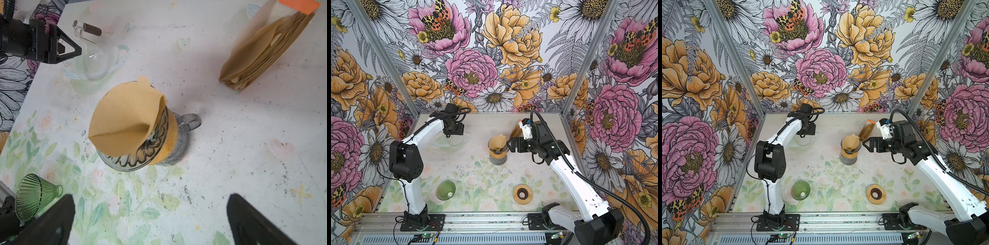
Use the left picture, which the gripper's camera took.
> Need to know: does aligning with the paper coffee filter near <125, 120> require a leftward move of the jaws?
Yes.
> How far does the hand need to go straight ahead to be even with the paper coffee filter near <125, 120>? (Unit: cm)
15.1
